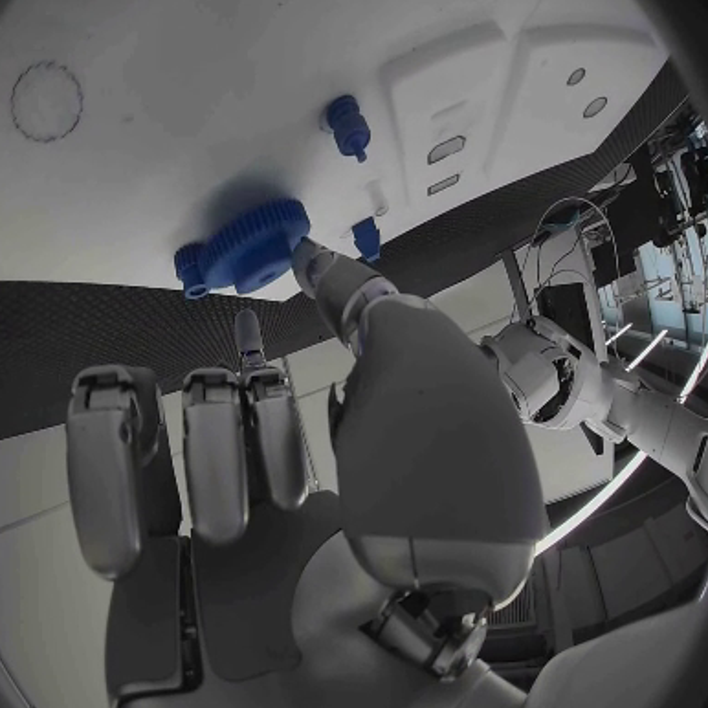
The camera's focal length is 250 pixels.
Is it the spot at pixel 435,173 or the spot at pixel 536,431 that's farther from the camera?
the spot at pixel 536,431
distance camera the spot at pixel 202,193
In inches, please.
around 3.5 inches
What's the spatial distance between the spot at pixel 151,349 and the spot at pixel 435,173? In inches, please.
around 13.1 inches
